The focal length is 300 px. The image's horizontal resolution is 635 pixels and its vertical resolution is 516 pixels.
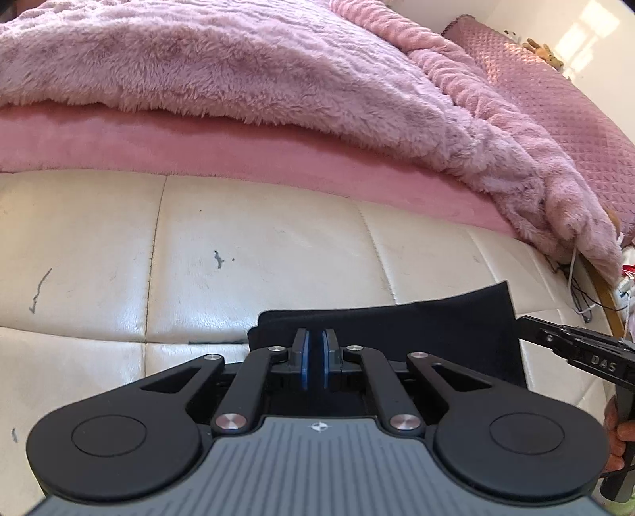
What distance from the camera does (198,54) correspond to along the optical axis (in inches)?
8.89

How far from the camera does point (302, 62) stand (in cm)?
27.0

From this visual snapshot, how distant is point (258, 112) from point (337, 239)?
16.0 centimetres

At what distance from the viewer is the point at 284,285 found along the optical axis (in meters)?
0.225

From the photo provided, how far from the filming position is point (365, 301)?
246mm

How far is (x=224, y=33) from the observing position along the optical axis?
0.227 metres

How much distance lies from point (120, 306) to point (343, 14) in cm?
163.6

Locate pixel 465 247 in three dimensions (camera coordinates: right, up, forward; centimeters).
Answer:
(19.8, 2.2, 36.2)

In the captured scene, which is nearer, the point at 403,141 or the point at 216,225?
the point at 216,225

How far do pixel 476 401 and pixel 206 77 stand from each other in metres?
0.325

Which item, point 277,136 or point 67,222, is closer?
point 67,222

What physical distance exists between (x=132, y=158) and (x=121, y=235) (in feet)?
0.315

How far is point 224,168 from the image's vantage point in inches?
10.81

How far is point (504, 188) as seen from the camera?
45.1 cm

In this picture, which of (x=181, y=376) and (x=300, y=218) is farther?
(x=300, y=218)

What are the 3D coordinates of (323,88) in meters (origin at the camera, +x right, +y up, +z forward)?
(0.006, 0.200, 0.294)

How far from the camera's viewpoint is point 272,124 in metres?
0.306

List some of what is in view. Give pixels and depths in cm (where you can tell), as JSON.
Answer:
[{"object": "pink blanket", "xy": [238, 72], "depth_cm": 25.5}, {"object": "cream bench", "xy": [258, 246], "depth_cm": 23.6}, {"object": "pants", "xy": [437, 330]}]
